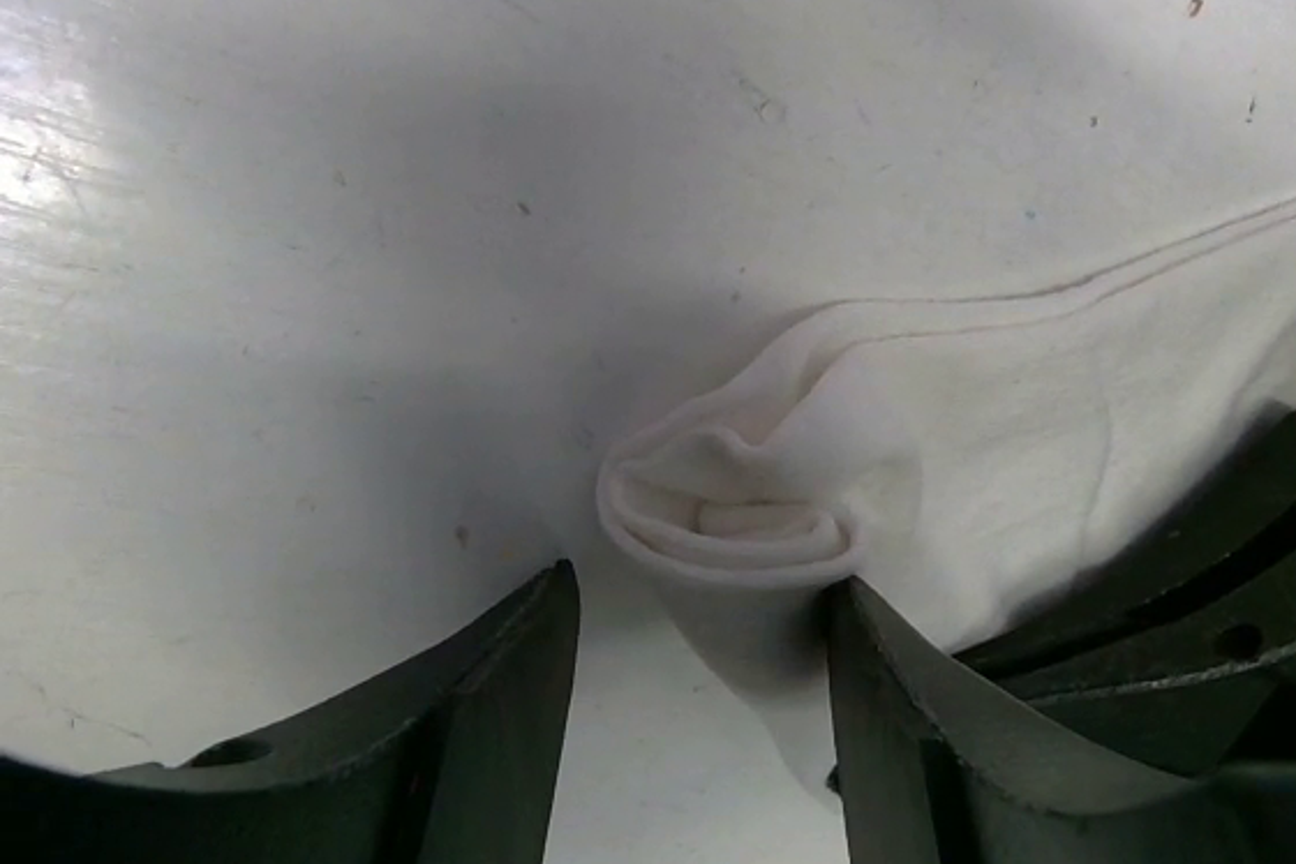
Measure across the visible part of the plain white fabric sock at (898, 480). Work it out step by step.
Actual span ≈ 13.4 cm
Opposite edges: (688, 640), (1250, 215)
Span in pixels = sqrt((1250 - 688)^2 + (640 - 215)^2) = 705 px
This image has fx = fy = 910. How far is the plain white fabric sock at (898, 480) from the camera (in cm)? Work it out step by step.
Distance from the camera = focal length * actual span / span in pixels = 910 * 13.4 / 705 = 17.3 cm
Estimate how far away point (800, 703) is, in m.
0.18
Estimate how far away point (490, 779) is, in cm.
10.0
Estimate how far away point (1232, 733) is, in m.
0.17
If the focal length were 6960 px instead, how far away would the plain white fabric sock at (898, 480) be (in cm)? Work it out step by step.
Distance from the camera = focal length * actual span / span in pixels = 6960 * 13.4 / 705 = 132.3 cm
